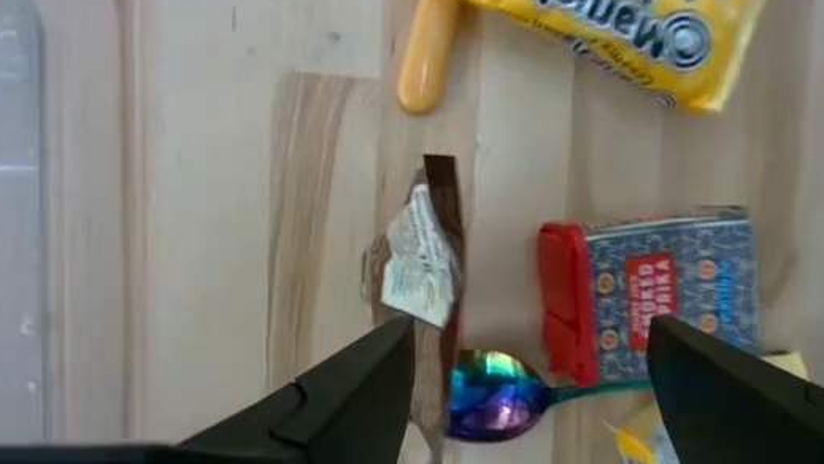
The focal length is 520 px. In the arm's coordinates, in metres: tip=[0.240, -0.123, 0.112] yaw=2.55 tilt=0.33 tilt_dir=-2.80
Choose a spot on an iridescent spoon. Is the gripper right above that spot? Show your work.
Iridescent spoon: pixel (489, 396)
Spot straight below the gripper: (458, 266)
Error right in the image ≈ 0.011 m
Error up in the image ≈ -0.055 m
Image right, in the arm's axes = (cos(yaw), sin(yaw)) = (cos(2.55), sin(2.55)) = (-0.830, 0.558)
Image up, in the arm's axes = (-sin(yaw), cos(yaw)) = (-0.558, -0.830)
Move = error right × image right + error up × image up = 0.011 × (-0.830, 0.558) + (-0.055) × (-0.558, -0.830) = (0.022, 0.052) m
Target = tip + move = (0.240, -0.123) + (0.022, 0.052) = (0.262, -0.071) m
Distance to move = √(0.022² + 0.052²) = 0.056 m
Lined up (within 0.02 m)? 0.056 ≥ 0.02, so no
